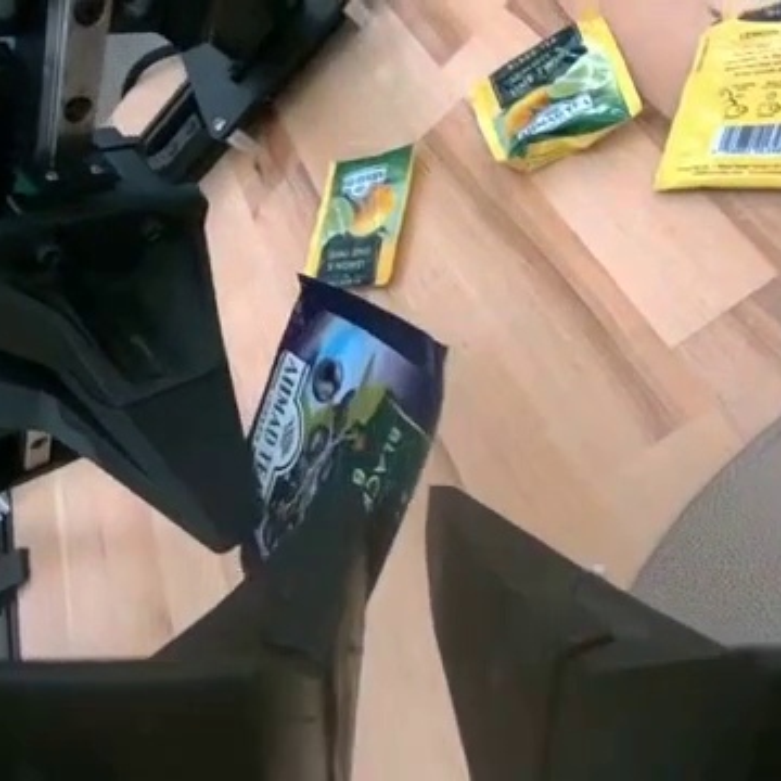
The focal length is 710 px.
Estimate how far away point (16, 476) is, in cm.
23.2
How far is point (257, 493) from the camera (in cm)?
15.5
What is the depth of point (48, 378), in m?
0.165
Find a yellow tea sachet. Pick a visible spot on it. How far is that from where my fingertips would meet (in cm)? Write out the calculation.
Where the fingertips would meet: at (400, 514), depth ~ 10.9 cm
Yellow tea sachet: at (558, 96), depth ~ 30.3 cm
Forward = object depth - fingertip depth = 30.3 - 10.9 = 19.4 cm
Right of the fingertips ~ 8.7 cm
Down from the fingertips ~ -14.7 cm
Total distance = sqrt(forward**2 + right**2 + down**2) = sqrt(19.4**2 + 8.7**2 + (-14.7)**2) = 25.8 cm
